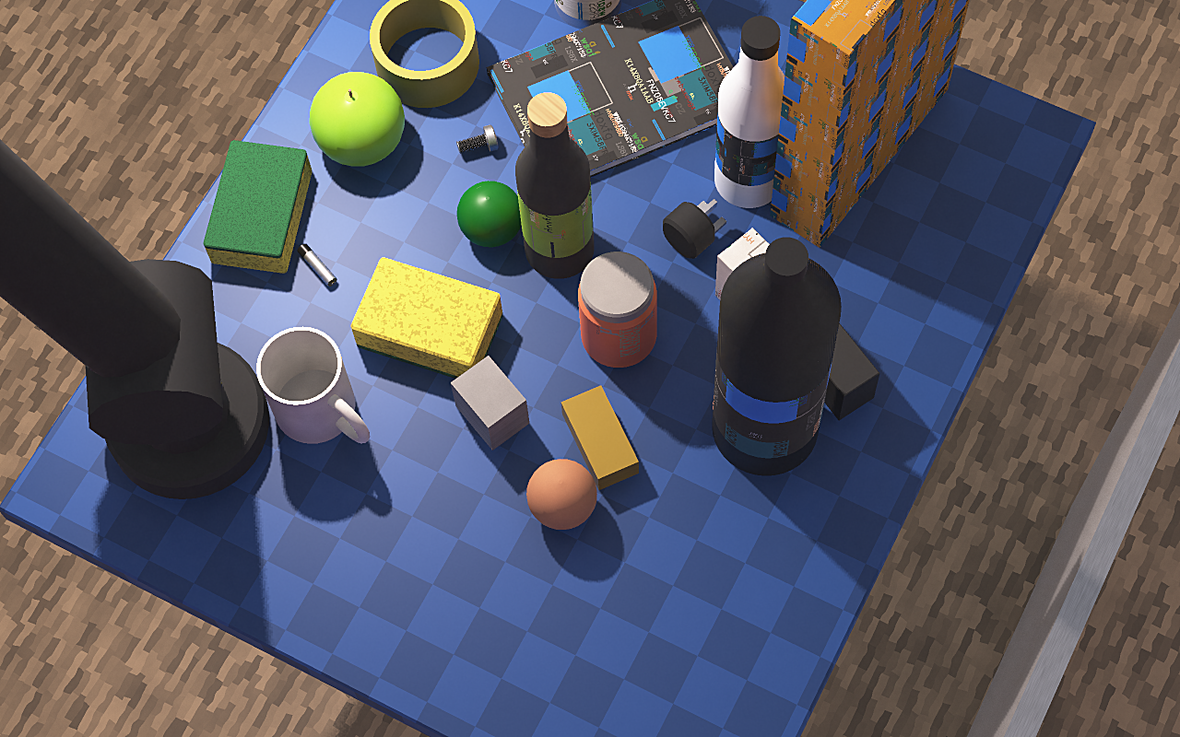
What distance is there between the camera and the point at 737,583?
167.8 centimetres

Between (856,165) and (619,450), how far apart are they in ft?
1.01

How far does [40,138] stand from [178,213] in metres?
0.23

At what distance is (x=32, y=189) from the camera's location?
1.36 m

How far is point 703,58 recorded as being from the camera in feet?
6.11

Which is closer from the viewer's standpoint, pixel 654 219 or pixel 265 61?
pixel 654 219

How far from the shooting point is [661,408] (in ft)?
5.71

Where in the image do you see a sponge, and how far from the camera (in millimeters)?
[258, 206], 1788 millimeters

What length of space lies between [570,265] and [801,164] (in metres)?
0.22

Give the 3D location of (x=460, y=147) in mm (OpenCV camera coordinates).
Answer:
(-113, -193, 1831)

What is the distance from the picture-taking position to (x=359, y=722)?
2500 mm

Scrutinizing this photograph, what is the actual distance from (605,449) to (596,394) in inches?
1.91

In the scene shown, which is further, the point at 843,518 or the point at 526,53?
the point at 526,53

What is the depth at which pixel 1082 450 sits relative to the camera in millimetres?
2614

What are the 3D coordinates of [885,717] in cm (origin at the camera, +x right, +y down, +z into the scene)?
(35.1, 41.4, 248.5)

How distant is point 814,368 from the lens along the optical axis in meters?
1.53

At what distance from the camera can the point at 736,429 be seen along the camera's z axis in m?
1.65

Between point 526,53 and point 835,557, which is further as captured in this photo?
point 526,53

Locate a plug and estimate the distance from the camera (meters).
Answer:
[691,228], 1.759 meters
